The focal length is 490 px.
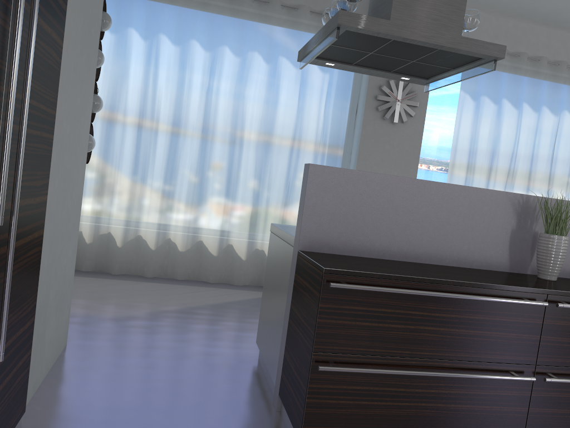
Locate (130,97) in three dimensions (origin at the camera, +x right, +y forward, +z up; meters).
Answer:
(-1.59, 5.10, 1.20)

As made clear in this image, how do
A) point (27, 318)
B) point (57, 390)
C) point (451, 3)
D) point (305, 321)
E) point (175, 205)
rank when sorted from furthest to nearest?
point (175, 205), point (451, 3), point (57, 390), point (305, 321), point (27, 318)

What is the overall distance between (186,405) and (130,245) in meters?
3.00

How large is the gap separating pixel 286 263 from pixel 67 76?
1.45m

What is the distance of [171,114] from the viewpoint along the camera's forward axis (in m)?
5.14

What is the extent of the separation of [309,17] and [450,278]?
399 centimetres

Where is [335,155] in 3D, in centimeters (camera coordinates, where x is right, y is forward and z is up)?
(57, 556, 66)

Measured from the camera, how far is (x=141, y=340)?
11.0 feet

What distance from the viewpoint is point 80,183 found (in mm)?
2945

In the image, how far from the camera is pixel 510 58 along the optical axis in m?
5.97

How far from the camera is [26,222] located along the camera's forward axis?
5.75 ft

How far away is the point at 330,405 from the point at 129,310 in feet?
7.80

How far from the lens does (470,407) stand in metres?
2.27

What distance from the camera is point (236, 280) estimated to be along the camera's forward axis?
5.43 m

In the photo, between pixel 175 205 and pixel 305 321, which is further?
pixel 175 205

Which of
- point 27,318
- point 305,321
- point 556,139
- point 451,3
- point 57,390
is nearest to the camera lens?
point 27,318

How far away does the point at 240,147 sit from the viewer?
537cm

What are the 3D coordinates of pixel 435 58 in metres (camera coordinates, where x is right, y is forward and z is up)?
(0.90, 2.95, 0.93)

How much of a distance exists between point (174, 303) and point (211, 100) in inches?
86.6

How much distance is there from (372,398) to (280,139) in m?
3.69

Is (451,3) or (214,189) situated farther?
(214,189)

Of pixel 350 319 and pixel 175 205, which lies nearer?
pixel 350 319

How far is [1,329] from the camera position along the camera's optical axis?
1497 mm
